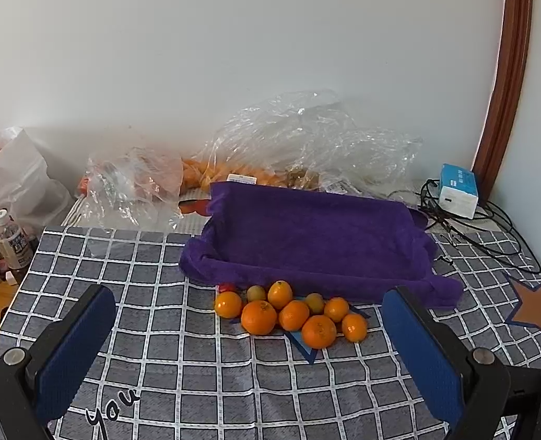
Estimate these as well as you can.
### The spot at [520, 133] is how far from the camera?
approx. 59.0 cm

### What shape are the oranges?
The oranges are round.

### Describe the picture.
A group of oranges and other small round fruits sits in front of a purple cloth-covered tray on a grey checked cloth, with clear plastic bags behind and gripper fingers at both sides.

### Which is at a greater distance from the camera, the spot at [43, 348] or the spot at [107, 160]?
the spot at [107, 160]

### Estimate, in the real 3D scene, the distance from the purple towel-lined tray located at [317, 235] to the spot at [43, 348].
approx. 47.7 cm

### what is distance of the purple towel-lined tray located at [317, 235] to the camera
approx. 52.2 cm

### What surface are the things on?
A grey checked tablecloth

